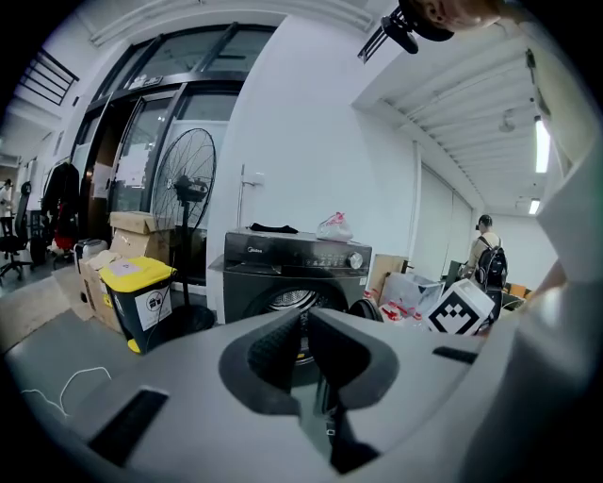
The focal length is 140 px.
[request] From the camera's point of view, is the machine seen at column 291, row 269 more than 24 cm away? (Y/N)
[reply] Y
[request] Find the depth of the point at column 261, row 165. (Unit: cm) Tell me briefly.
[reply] Estimated at 110.5 cm.
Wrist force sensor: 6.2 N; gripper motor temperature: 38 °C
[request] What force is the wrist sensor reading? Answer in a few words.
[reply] 6.2 N
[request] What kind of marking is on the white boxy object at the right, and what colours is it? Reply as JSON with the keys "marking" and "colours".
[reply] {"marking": "blocky square marker pattern", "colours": ["black", "white"]}
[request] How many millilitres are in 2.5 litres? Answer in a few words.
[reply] 2500 millilitres
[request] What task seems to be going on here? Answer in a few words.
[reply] Possibly doing laundry; it isn't certain
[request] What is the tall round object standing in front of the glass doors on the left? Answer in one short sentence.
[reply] It is a large black pedestal fan.
